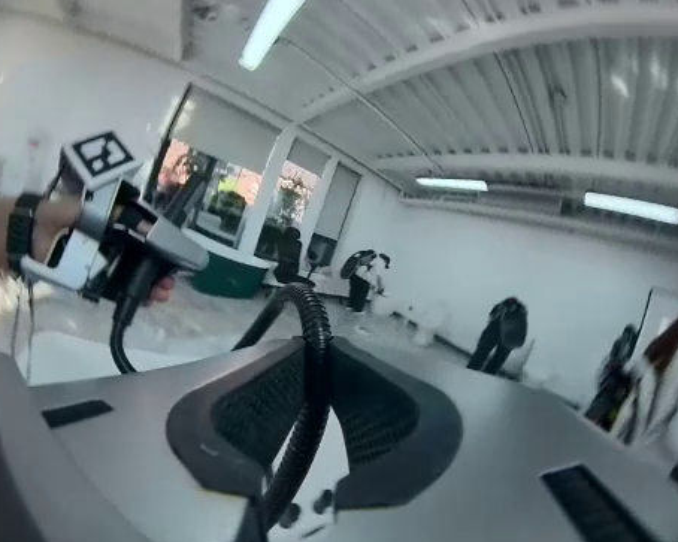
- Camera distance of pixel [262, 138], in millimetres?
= 2969
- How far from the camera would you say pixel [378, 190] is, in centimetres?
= 444.9
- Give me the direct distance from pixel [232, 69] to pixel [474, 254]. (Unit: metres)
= 4.828
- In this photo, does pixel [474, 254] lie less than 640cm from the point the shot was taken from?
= yes
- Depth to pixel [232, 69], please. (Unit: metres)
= 2.024
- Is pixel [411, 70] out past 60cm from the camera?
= yes
